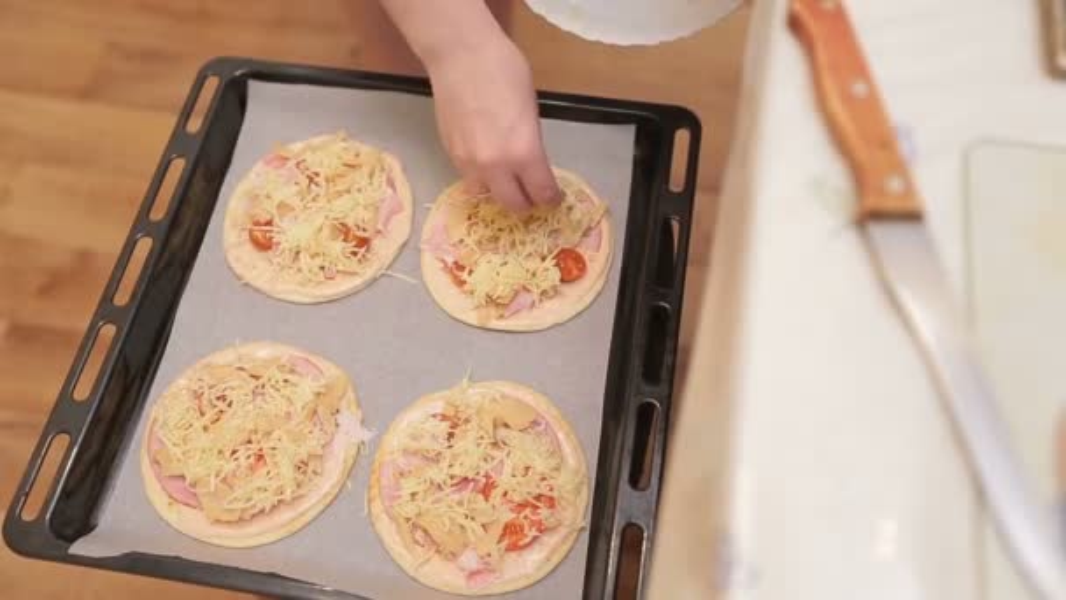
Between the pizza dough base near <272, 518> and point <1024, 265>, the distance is 51.5 cm.
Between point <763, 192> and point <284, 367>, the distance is 45.0 cm.
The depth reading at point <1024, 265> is 63.4 cm.
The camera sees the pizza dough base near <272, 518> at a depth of 94.5 cm.
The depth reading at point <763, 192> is 64.3 cm.
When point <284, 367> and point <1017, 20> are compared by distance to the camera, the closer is point <1017, 20>.
